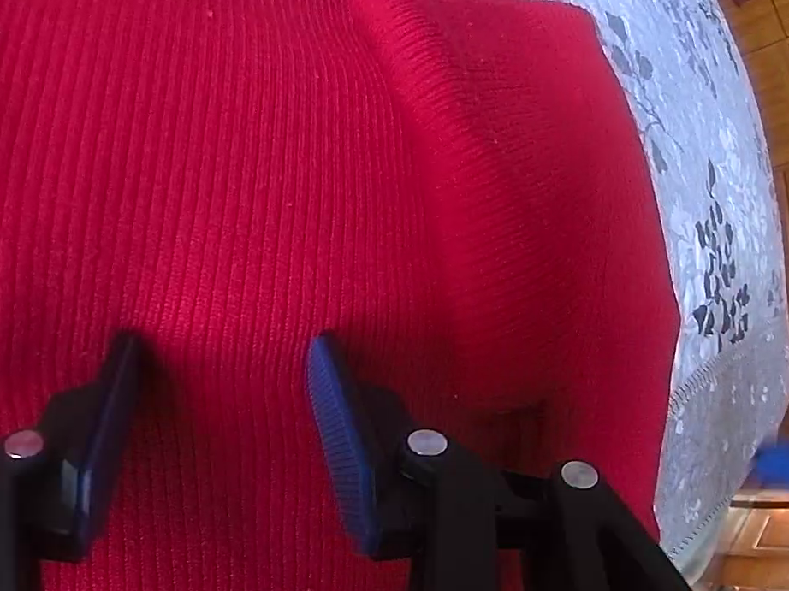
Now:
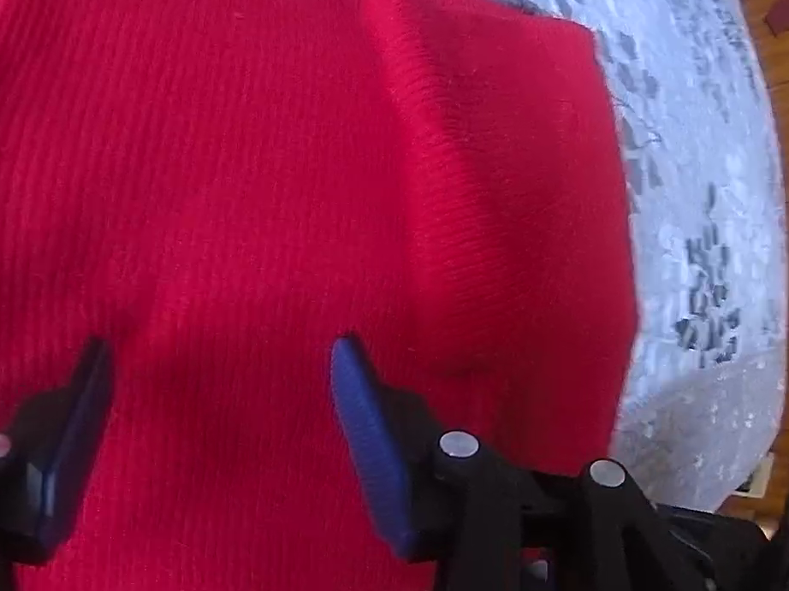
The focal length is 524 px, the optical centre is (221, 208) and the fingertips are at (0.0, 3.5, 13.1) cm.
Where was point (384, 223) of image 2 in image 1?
[407, 243]
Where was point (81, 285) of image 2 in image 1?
[41, 366]
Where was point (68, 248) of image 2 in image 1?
[22, 319]
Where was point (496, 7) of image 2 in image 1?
out of view
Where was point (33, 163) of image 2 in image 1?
out of view
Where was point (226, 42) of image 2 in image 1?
[198, 48]
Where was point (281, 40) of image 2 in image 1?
[262, 42]
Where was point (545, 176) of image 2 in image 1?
[569, 172]
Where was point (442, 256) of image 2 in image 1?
[476, 271]
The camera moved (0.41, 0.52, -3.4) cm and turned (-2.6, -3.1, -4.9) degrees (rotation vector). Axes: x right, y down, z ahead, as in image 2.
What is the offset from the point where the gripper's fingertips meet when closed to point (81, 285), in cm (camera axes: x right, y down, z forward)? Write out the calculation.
Match in image 1: (41, 366)
Lens distortion: too large to triangulate
Estimated depth: about 13.0 cm
Right of the camera: about -3.6 cm
Down from the camera: about 2.0 cm
Offset = (right, down, depth) - fingertips = (-3.6, 2.0, 13.0) - (0.0, 3.5, 13.1) = (-3.6, -1.5, -0.1) cm
If I closed now, would that point be between the fingertips? maybe
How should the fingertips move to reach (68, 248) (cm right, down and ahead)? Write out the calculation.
Match in image 1: (22, 319)
Lens distortion: too large to triangulate
Estimated depth: about 13.1 cm
Right of the camera = (x - centre x) * depth / focal length = (68 - 221) * 13.1 / 524 = -3.8 cm
Down from the camera = (y - centre y) * depth / focal length = (248 - 208) * 13.1 / 524 = 1.0 cm
Offset = (right, down, depth) - fingertips = (-3.8, 1.0, 13.1) - (0.0, 3.5, 13.1) = (-3.8, -2.5, 0.0) cm
If I closed now, would that point be between the fingertips? no
